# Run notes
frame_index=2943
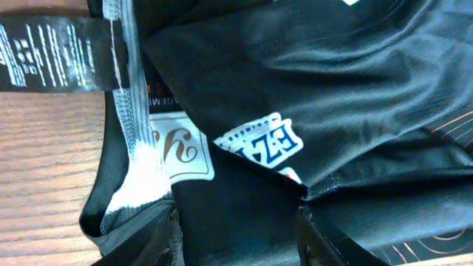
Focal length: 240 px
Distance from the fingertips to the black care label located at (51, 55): 10.2 cm.
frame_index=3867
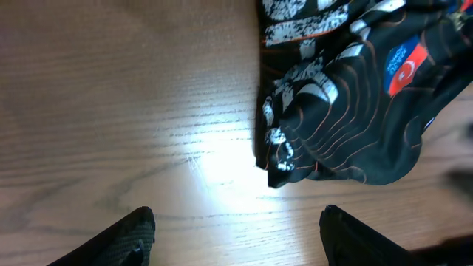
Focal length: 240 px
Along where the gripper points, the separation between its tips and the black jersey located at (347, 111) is 6.4 cm.
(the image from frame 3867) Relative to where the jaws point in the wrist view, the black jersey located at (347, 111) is 2.1 cm up.
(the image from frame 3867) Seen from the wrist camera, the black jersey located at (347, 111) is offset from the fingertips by 6.6 cm right.
